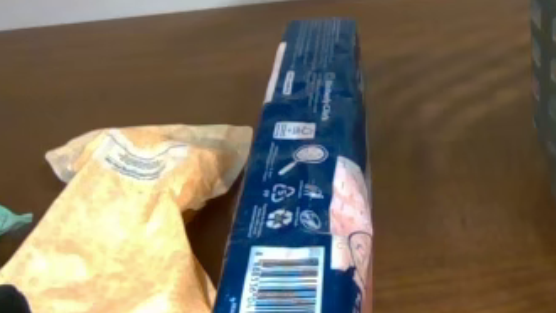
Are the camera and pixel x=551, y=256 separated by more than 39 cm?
Nope

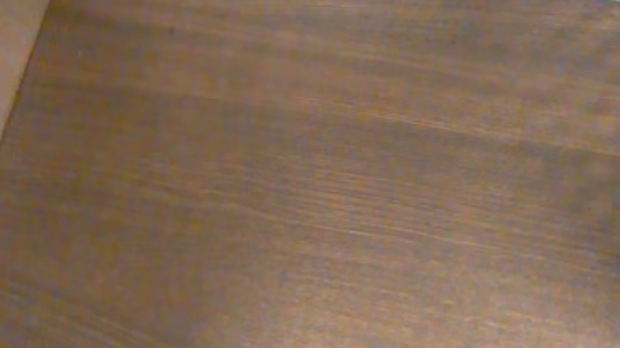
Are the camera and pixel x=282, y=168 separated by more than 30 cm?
Yep

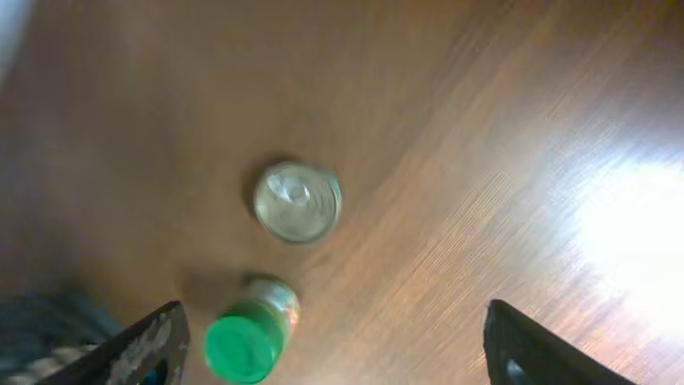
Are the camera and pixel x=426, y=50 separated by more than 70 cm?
Nope

